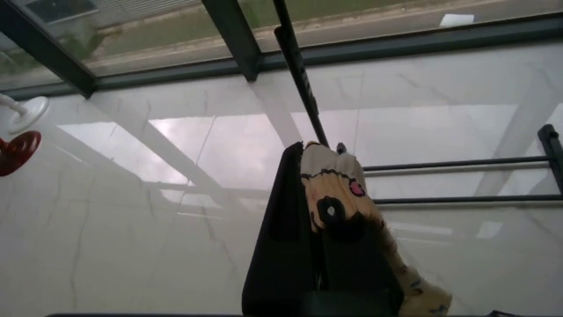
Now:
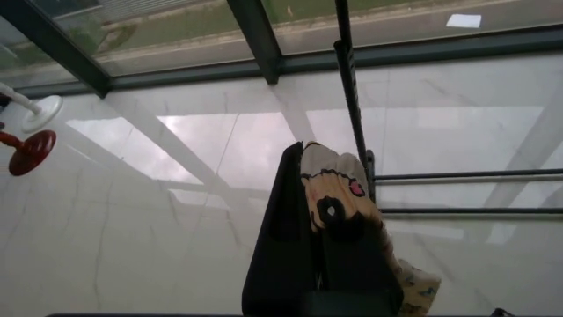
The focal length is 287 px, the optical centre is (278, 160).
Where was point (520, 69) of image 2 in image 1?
[490, 61]
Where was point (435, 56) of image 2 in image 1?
[409, 51]
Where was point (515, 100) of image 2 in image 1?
[484, 92]
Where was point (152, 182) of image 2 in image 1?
[132, 180]
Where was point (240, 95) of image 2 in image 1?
[221, 93]
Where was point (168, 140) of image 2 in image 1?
[149, 138]
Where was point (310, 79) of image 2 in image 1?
[288, 76]
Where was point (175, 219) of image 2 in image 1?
[153, 215]
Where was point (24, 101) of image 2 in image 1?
[10, 103]
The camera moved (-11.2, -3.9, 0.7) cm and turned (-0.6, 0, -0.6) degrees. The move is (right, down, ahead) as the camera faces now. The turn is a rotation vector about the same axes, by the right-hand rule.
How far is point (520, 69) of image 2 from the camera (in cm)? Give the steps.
In image 1: (490, 61)
Lens distortion: small
Corrected for the turn = (490, 61) rotated by (0.6, 0, 0.6) degrees = (492, 60)
Shift in x = 492 − 520 = -28 px
Pixels from centre = 492 − 278 = 214 px
Depth = (focal length × move right − pixels from centre × move ahead) / shift = (287 × (-11.2) − 214 × 0.7) / (-28) = (-3214.4 − 149.8) / (-28) = -3364.2 / (-28) = 120.1 cm
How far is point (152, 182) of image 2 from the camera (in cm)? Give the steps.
In image 1: (132, 180)
Lens distortion: small
Corrected for the turn = (132, 180) rotated by (0.6, 0, 0.6) degrees = (132, 175)
Shift in x = 132 − 152 = -20 px
Pixels from centre = 132 − 278 = -146 px
Depth = (focal length × move right − pixels from centre × move ahead) / shift = (287 × (-11.2) − (-146) × 0.7) / (-20) = (-3214.4 − (-102.2)) / (-20) = -3112.2 / (-20) = 155.6 cm
